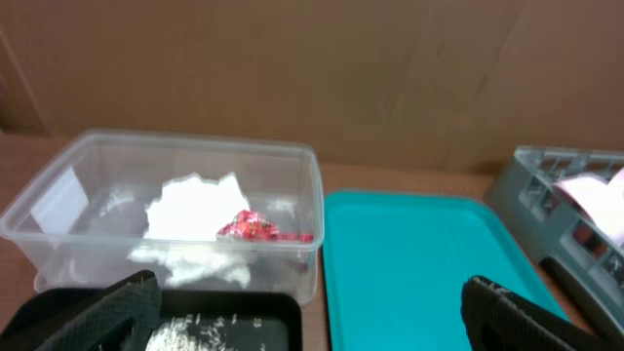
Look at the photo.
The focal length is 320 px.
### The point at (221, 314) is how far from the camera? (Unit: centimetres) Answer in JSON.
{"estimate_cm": 35.6}

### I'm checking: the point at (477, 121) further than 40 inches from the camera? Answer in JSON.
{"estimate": false}

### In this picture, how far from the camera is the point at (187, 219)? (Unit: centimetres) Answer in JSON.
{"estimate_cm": 42.7}

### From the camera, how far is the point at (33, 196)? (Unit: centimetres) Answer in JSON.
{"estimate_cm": 33.8}

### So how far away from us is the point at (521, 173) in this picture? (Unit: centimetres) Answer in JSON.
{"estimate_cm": 52.4}

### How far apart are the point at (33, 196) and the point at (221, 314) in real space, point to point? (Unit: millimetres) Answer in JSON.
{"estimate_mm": 240}

